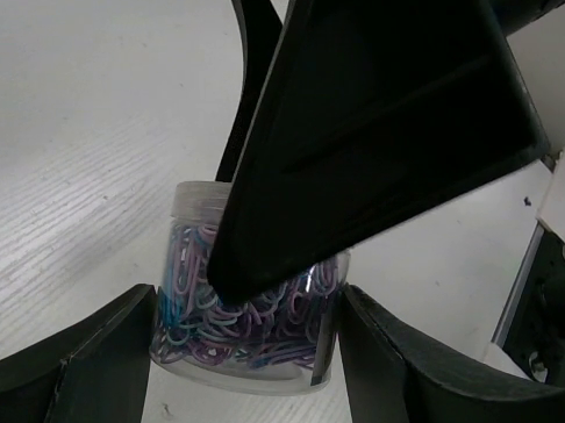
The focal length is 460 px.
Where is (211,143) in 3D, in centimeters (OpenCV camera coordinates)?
(-5.7, -5.3, 36.1)

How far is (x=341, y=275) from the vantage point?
0.439 feet

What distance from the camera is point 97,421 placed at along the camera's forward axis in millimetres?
92

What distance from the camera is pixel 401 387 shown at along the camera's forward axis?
3.11 inches

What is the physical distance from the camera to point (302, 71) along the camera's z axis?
0.10 m

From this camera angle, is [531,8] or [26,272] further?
[26,272]

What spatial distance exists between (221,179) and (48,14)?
245 millimetres

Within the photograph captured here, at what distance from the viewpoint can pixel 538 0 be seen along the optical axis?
152 millimetres

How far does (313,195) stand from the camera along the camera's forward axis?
10.4 centimetres

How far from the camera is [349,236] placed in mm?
104

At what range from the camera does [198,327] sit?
0.12 m

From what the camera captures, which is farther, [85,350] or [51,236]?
[51,236]

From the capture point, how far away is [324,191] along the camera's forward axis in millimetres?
104

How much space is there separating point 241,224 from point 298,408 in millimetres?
231

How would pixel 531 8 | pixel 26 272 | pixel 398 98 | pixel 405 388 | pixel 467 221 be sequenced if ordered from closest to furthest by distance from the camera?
pixel 405 388 → pixel 398 98 → pixel 531 8 → pixel 26 272 → pixel 467 221

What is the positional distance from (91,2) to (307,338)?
35.4 cm

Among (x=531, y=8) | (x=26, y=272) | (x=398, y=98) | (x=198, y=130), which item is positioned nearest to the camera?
(x=398, y=98)

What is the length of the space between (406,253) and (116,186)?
10.06 inches

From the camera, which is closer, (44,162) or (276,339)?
(276,339)

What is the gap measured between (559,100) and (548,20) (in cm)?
10.8

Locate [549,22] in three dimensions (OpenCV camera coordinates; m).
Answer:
(0.335, -0.237, 0.600)

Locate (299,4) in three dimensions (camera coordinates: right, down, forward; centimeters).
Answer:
(0.3, -4.3, 9.8)

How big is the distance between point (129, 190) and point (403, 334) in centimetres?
25.0
